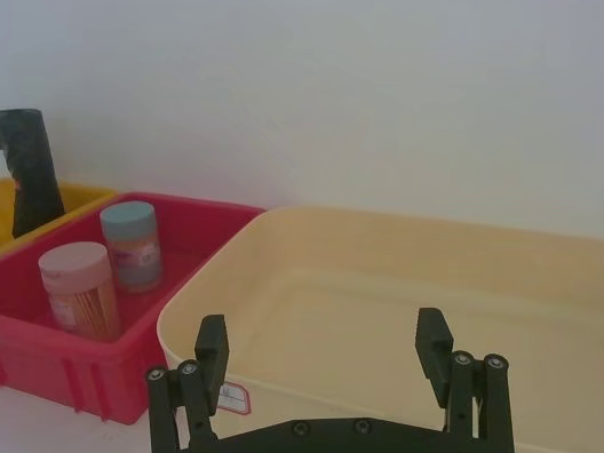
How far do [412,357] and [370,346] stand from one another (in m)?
0.04

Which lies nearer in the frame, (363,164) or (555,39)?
(555,39)

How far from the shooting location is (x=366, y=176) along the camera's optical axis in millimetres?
425

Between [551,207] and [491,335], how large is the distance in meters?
0.12

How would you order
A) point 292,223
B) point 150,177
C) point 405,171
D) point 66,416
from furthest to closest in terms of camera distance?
point 150,177, point 292,223, point 405,171, point 66,416

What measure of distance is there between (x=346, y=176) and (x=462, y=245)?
0.12 meters

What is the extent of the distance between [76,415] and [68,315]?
0.07 meters

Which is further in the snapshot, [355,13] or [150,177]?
[150,177]

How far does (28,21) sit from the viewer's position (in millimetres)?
482

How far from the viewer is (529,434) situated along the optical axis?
290mm

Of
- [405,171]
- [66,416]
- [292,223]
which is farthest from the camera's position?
[292,223]

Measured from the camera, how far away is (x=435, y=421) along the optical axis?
306 millimetres

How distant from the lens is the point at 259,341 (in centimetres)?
38.1

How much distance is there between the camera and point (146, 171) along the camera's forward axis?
509mm

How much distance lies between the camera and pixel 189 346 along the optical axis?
30.3cm

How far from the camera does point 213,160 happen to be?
47.6 centimetres

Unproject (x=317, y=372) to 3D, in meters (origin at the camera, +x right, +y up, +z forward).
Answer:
(0.012, -0.115, 0.350)

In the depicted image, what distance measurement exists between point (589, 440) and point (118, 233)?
1.307 feet

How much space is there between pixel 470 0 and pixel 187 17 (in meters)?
0.25

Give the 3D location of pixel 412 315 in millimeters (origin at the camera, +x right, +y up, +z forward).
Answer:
(101, -81, 409)

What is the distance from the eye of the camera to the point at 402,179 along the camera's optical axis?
41.3 centimetres

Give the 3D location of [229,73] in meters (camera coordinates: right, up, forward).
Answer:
(-0.069, 0.145, 0.433)
